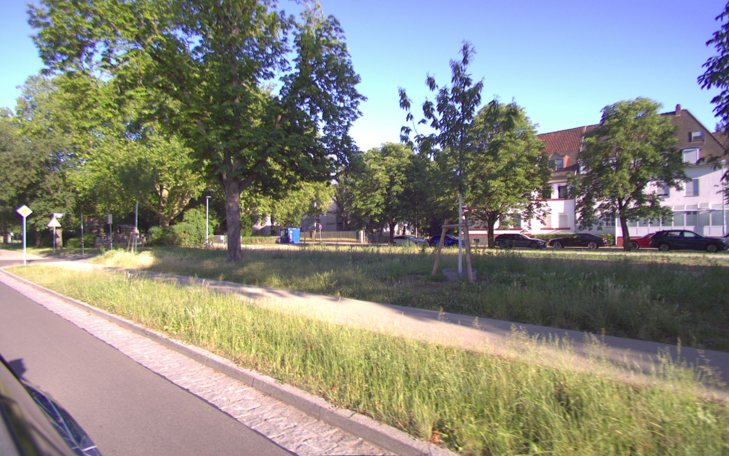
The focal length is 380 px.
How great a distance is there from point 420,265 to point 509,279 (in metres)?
4.20

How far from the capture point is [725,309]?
5.36 meters

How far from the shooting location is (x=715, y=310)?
5408mm

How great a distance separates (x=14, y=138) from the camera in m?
29.9

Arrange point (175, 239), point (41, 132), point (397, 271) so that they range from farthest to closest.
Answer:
point (175, 239) > point (41, 132) > point (397, 271)

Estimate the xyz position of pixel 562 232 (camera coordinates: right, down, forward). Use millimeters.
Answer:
(23295, 666, 43221)

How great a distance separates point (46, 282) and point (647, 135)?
34.0 m

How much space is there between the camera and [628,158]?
94.0 ft

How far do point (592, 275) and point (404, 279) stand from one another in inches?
166

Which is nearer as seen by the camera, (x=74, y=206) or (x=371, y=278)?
(x=371, y=278)

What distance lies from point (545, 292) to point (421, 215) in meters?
31.9

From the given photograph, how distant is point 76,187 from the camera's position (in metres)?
31.7

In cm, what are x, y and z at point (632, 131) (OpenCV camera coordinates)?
(1845, -623, 2555)

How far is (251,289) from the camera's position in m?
9.81

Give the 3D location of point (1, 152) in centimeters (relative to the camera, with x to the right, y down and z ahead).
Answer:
(-2862, -575, 3032)

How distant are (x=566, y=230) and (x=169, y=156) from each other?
4197cm

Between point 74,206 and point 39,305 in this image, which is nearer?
point 39,305

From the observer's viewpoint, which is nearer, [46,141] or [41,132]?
[41,132]

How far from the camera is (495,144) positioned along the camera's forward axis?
342 inches

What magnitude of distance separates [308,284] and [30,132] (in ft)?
116

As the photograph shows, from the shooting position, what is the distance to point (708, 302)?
18.3ft

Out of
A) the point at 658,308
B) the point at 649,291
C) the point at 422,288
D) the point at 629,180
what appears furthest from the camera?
the point at 629,180

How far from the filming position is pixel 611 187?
25.4 meters
